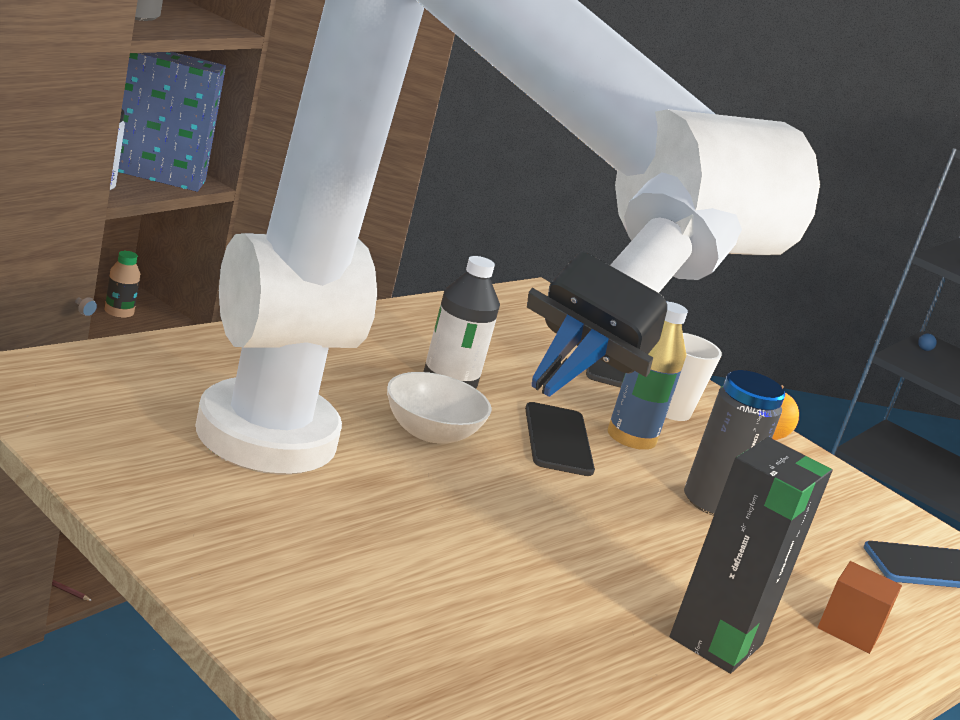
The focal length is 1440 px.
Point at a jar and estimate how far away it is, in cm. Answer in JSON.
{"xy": [732, 433], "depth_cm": 150.1}
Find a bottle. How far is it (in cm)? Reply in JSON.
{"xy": [465, 324], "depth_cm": 162.5}
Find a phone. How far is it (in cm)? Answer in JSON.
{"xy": [559, 439], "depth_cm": 160.0}
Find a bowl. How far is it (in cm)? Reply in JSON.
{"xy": [437, 405], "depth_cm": 159.1}
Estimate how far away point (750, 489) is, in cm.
123.4
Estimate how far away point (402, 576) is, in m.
1.297
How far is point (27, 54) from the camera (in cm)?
188.1
